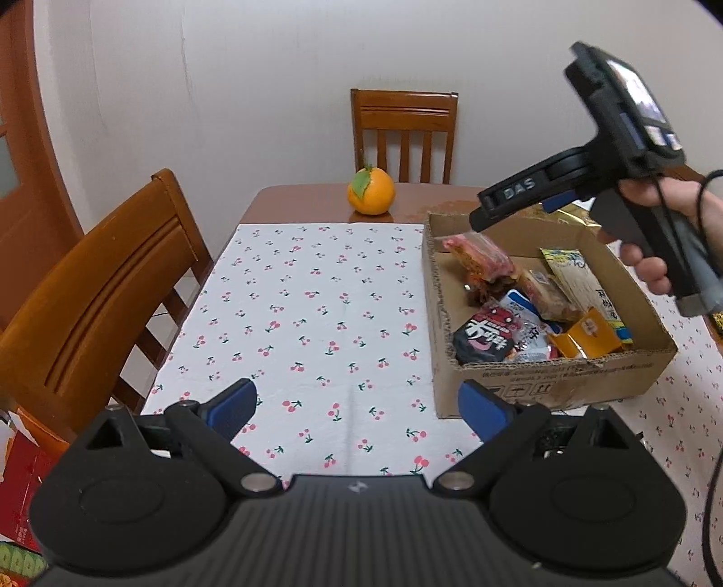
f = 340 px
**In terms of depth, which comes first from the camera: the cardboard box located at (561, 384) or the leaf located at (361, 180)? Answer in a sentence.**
Out of the cardboard box located at (561, 384) and the leaf located at (361, 180), closest to the camera is the cardboard box.

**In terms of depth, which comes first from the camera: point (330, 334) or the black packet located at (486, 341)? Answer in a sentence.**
Out of point (330, 334) and the black packet located at (486, 341), closest to the camera is the black packet located at (486, 341).

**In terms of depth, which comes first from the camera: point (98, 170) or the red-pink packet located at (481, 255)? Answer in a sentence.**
Out of point (98, 170) and the red-pink packet located at (481, 255), closest to the camera is the red-pink packet located at (481, 255).

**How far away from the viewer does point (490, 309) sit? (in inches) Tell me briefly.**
In camera coordinates, point (490, 309) has a depth of 12.3 in.

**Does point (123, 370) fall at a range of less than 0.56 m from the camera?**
Yes

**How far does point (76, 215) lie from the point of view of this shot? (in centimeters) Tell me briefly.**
Measured from the camera, point (76, 215) is 129.9 cm away.

